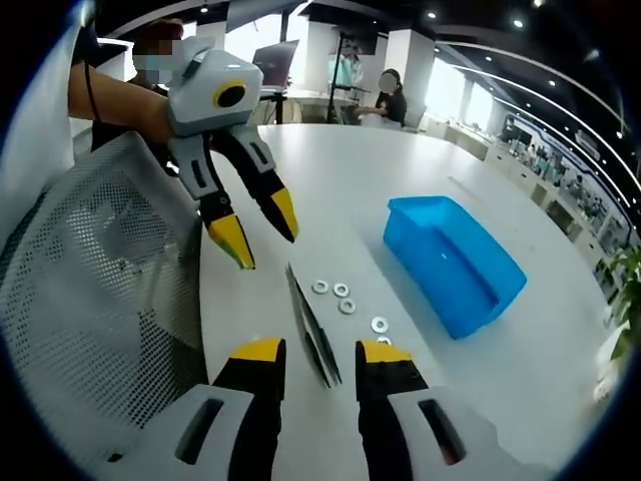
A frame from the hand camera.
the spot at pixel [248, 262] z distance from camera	159 mm
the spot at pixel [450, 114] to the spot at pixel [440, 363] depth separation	3127 mm
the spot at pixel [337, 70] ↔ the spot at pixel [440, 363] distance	2030 mm
